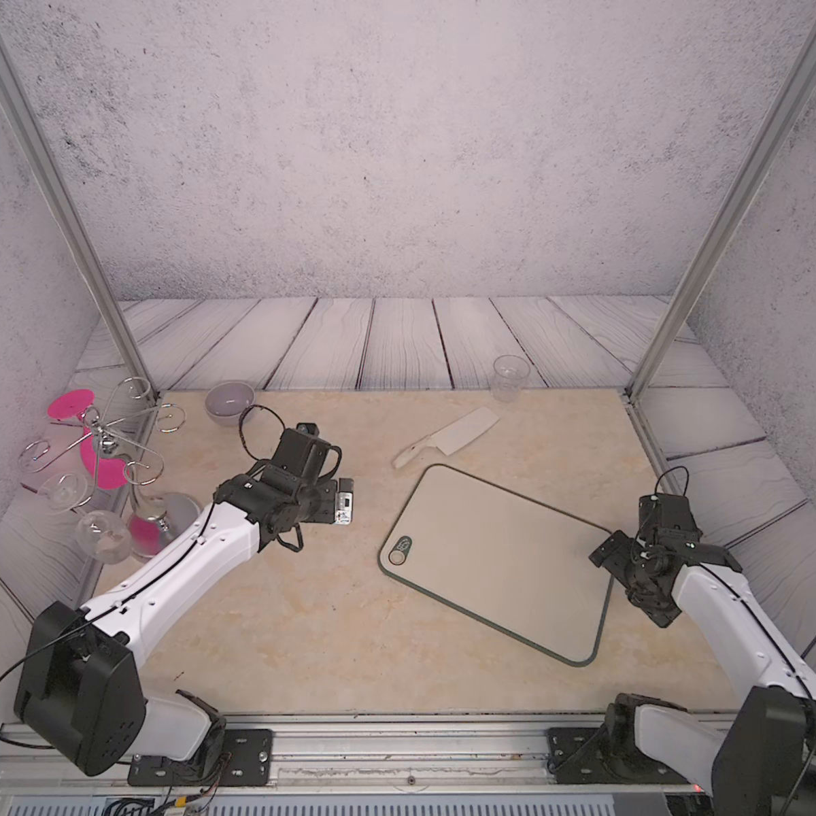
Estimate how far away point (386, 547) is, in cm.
96.4
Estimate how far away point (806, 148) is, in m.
0.787
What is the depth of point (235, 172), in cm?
89.3
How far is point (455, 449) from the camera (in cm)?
112.3
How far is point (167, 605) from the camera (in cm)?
46.2
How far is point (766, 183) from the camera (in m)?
0.866
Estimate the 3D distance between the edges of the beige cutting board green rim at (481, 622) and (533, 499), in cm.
27.5
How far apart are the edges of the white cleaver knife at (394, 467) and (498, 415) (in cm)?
28.9
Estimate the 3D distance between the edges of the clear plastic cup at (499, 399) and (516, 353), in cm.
11.4
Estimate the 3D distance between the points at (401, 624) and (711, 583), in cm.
48.1
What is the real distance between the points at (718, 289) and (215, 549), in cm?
102.9
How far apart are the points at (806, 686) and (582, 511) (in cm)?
59.3
